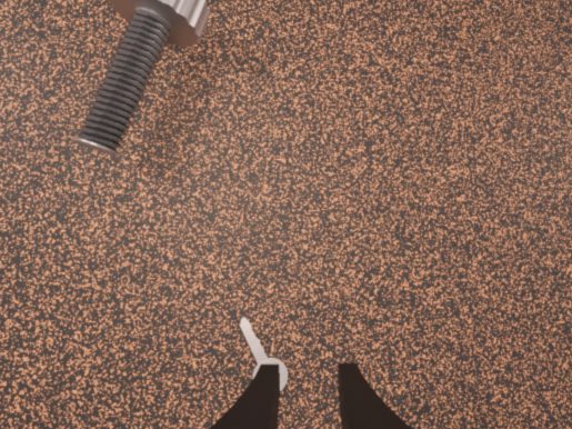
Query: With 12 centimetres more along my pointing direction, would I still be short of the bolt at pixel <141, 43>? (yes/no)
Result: No.
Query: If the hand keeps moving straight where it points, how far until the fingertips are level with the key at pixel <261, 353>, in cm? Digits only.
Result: 6.1
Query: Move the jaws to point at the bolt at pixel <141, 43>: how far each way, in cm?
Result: 8.1 to the left and 12.6 up
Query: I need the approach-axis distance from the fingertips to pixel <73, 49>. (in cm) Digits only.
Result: 9.9
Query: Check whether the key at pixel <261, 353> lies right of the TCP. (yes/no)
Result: No.
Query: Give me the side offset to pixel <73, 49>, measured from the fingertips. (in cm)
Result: 13.0 to the left
